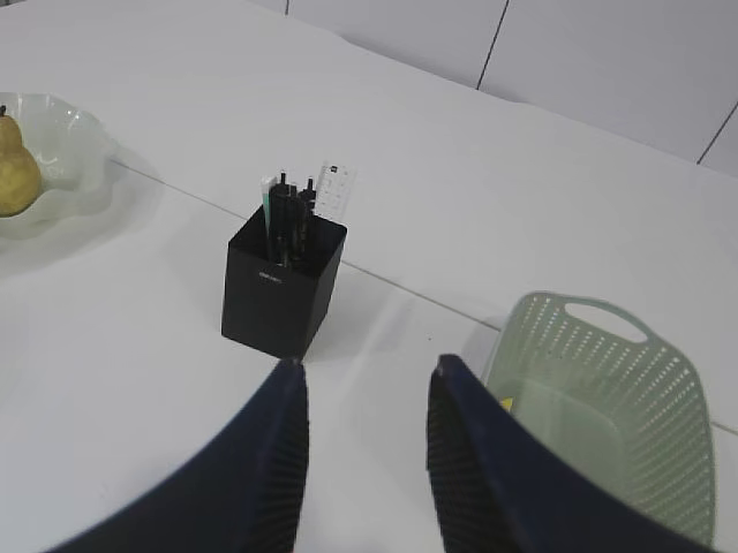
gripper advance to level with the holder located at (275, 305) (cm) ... 29
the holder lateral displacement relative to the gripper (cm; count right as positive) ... -7
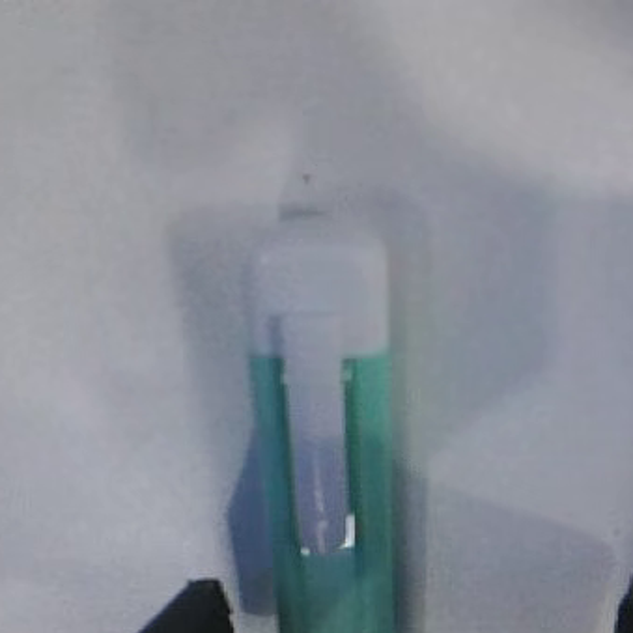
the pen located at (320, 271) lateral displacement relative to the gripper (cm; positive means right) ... -1
